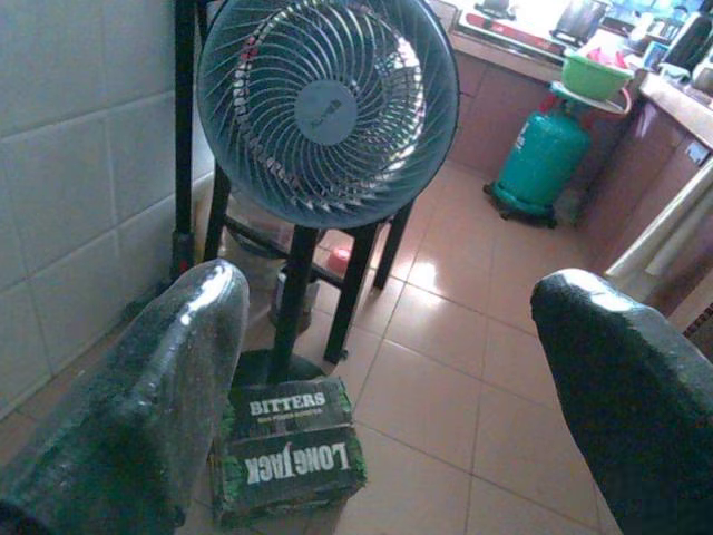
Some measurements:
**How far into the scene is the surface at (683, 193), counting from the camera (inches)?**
42.3 in

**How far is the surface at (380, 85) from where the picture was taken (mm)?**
412 mm

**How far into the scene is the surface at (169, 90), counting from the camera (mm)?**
783 mm

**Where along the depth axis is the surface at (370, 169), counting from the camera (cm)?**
43.5 cm

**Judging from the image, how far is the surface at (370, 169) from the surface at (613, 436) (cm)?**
38.0 cm

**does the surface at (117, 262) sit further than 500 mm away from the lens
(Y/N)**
Y

